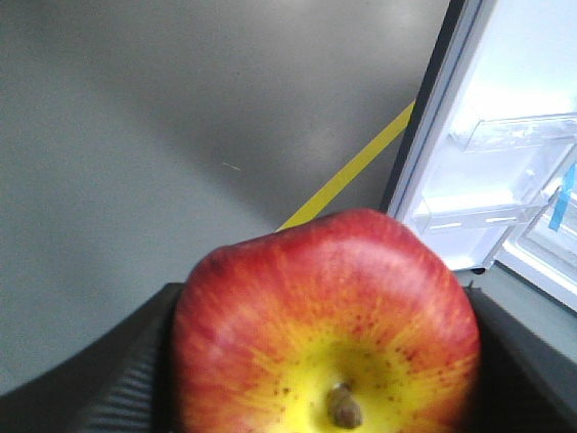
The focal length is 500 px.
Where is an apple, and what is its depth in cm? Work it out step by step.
Location: (327, 314)
Endpoints: (173, 333), (478, 333)
Apparent span = 478 - 173 = 305 px
Physical span ≈ 6.0 cm
Distance = focal length · physical span / apparent span = 500 · 6.0 / 305 = 9.8 cm
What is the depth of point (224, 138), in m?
1.736
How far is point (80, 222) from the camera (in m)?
1.481
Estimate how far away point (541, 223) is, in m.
1.391
